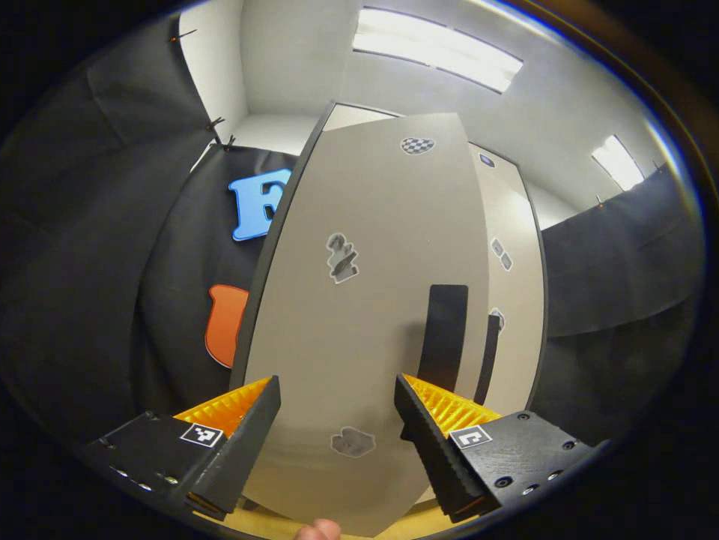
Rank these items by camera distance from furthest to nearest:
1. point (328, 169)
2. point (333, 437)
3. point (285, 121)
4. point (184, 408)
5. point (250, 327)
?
point (285, 121)
point (184, 408)
point (328, 169)
point (250, 327)
point (333, 437)

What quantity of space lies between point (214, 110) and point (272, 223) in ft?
6.085

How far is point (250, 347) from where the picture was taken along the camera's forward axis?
21.1 centimetres

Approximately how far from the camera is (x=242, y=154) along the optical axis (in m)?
0.832

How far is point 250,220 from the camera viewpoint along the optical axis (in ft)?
2.362

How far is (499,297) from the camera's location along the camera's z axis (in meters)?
0.272

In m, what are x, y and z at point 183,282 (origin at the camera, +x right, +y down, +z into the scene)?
(-0.493, 0.038, 0.544)

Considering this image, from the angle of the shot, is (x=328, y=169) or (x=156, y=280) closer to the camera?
(x=328, y=169)

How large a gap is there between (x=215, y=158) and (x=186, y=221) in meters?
0.384

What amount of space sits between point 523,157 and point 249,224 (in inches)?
105.91

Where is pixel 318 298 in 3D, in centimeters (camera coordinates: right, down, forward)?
(-3.8, 3.0, 21.8)

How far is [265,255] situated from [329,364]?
144mm

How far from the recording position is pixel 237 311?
0.603 metres

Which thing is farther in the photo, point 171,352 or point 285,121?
point 285,121

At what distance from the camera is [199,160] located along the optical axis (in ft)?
2.352

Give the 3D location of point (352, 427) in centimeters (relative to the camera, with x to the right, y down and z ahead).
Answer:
(-0.4, 15.6, 16.7)

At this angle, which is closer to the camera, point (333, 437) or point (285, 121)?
point (333, 437)

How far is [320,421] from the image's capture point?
174 mm

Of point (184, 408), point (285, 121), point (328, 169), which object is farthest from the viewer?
point (285, 121)

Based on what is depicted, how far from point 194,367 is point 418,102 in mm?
2398

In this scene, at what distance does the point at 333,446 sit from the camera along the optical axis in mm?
162

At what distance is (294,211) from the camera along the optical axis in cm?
26.2

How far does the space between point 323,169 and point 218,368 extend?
605 millimetres
